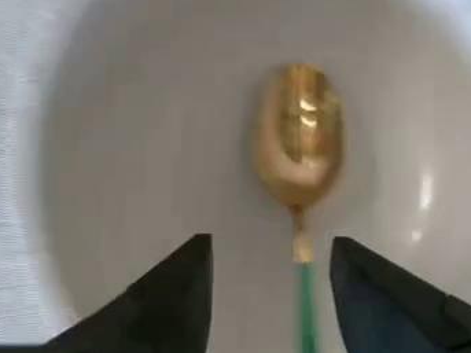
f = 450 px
On which side of the spoon at pixel (300, 192) do the gripper's jaws appear in the photo, left or right? Answer: left
In image coordinates, is the white bowl at pixel (127, 96) located right or left of the spoon at pixel (300, 192)? Answer: left
If the robot picked up the spoon at pixel (300, 192) and carried it over to the white bowl at pixel (127, 96), would it move up or down in the image? Answer: up
Would the fingertips overshoot the spoon at pixel (300, 192) if the gripper advanced 3 cm? Answer: nope
